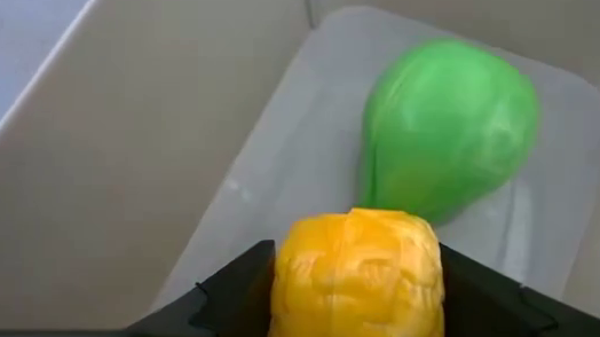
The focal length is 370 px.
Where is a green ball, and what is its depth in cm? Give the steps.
Position in the image: (451, 112)
Edge pixels: (364, 113), (529, 150)
Size in pixels = sqrt((529 - 364)^2 + (150 - 113)^2) = 169 px
Physical size ≈ 4.6 cm
Depth = focal length * physical size / size in pixels = 370 * 4.6 / 169 = 10.1 cm
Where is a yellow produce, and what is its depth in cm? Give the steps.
Position in the image: (357, 287)
Edge pixels: (271, 302), (441, 302)
Size in pixels = 441 - 271 = 170 px
Physical size ≈ 3.8 cm
Depth = focal length * physical size / size in pixels = 370 * 3.8 / 170 = 8.3 cm
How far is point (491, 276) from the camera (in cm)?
7.8
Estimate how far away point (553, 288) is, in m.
0.12
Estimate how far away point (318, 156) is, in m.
0.14
